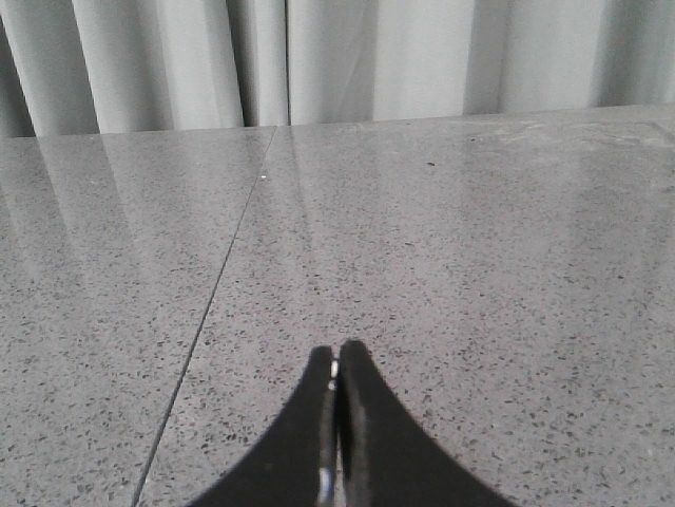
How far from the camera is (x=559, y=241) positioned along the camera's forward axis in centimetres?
34.4

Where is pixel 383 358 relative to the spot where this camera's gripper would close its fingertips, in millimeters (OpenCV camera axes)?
(20, 23, 129)

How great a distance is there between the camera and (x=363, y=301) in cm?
29.0

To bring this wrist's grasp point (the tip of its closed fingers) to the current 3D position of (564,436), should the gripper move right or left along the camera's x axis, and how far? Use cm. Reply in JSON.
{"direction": "right", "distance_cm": 8.5}

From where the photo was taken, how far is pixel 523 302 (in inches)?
11.13

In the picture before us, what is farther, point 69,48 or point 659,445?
point 69,48

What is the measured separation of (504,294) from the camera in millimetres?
291

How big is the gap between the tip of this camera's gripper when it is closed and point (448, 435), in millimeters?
106

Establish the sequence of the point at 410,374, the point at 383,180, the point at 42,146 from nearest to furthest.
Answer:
1. the point at 410,374
2. the point at 383,180
3. the point at 42,146

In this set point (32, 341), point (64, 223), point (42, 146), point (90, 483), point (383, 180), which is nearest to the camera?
point (90, 483)

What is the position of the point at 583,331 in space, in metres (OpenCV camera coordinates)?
(0.123, 0.044, 0.258)

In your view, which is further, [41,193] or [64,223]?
[41,193]

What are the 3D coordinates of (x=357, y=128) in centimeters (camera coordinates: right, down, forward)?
(2.8, -13.8, 63.6)

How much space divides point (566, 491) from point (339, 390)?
0.13m

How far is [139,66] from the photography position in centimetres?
65.8

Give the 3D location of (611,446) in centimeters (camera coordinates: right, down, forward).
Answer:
(10.3, 7.6, 19.5)

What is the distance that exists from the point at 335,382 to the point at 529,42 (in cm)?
66.1

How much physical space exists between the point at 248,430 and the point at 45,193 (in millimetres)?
365

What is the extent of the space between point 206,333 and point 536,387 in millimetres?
161

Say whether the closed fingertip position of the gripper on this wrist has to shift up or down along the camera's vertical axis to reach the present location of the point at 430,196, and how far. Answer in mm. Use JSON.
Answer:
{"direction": "up", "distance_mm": 68}

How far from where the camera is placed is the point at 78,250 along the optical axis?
366mm

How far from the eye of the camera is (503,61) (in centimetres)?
66.1

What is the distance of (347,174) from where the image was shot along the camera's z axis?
486 mm

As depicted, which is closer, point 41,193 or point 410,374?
point 410,374

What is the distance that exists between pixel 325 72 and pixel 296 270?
1.307 feet

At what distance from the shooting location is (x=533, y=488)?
181mm
